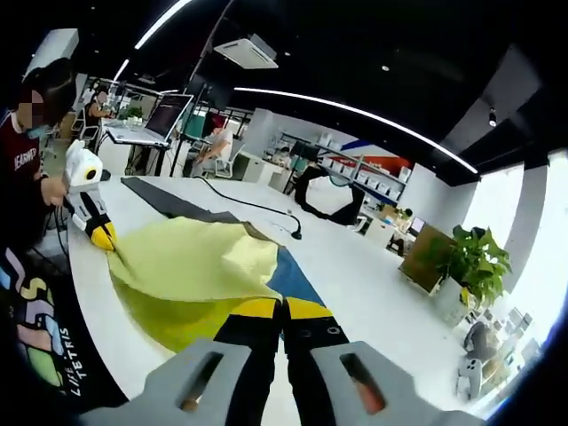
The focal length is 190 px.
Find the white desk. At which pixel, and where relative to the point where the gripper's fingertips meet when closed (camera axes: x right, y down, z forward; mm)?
(355, 293), offset (174, 149, 288)

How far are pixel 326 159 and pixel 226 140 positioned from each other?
357.0 cm

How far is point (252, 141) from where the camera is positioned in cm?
605.1

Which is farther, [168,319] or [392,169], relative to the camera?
[392,169]

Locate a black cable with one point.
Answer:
[253,206]

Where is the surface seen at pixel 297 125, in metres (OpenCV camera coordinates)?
(0.497, -2.758, 5.476)

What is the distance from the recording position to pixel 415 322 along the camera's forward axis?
1.140ft

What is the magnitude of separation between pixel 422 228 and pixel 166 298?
0.941 meters

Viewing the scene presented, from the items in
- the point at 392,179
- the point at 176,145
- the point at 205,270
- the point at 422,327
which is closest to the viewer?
the point at 205,270

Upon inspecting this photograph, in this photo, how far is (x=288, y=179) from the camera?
4.256 meters

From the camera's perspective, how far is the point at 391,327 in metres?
0.314

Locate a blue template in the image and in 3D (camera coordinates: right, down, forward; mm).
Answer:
[291, 278], at (20, 139, 377)

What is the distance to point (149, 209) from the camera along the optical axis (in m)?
0.389

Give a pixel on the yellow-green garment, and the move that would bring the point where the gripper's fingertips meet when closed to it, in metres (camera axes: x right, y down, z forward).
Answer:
(191, 266), offset (-0.164, 0.036, 0.151)

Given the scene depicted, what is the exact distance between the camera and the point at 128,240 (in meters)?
0.249

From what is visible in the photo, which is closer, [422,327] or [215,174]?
[422,327]

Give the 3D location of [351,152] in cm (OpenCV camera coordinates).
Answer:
(197.3, -170.6, 484.3)

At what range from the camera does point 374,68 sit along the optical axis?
2.004m

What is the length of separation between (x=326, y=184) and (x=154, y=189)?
40.97 inches

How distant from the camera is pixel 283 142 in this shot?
5671 millimetres

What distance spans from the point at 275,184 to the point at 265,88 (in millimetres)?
2714

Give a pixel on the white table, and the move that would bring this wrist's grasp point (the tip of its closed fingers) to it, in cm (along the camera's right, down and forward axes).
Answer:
(355, 275), offset (21.1, 13.6, 38.5)
